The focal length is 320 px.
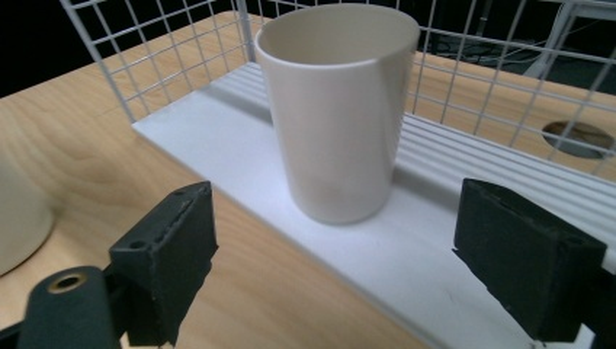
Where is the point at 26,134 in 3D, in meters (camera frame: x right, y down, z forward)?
(-0.294, -0.042, 0.328)

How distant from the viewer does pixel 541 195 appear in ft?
0.64

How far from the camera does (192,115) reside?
0.29 metres

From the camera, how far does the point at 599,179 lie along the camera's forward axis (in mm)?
199

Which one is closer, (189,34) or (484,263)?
(484,263)

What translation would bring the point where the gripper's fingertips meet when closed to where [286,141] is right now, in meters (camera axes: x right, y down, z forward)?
(-0.019, -0.023, 0.045)

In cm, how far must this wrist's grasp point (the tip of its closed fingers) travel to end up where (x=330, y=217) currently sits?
7.3

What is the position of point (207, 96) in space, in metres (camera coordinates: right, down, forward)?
(-0.101, -0.078, 0.317)

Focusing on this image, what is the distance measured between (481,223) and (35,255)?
10.65 inches

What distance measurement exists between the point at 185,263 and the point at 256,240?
0.454 ft

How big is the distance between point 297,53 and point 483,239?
0.431 ft

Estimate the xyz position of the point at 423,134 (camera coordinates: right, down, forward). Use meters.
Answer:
(0.090, -0.031, 0.244)

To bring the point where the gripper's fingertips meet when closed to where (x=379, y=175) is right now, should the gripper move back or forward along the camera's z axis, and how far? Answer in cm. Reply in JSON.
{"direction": "forward", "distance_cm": 5.7}

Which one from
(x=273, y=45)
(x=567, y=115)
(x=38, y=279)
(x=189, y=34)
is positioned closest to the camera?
(x=273, y=45)

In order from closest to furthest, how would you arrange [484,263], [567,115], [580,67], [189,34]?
[484,263], [567,115], [189,34], [580,67]

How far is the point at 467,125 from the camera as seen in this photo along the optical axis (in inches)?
10.74

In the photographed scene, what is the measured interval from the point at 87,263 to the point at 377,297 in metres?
0.18

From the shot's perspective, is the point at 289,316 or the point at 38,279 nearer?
the point at 289,316

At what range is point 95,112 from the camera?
0.35 meters

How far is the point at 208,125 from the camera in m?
0.28

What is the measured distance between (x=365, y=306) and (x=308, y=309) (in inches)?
1.21

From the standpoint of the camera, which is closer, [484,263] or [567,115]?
[484,263]

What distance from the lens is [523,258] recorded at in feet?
0.22

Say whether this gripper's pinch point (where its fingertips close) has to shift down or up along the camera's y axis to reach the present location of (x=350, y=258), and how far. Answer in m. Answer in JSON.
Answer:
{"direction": "down", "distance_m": 0.040}

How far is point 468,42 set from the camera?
1797mm

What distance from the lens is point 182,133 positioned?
276 mm

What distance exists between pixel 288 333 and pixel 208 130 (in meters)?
0.18
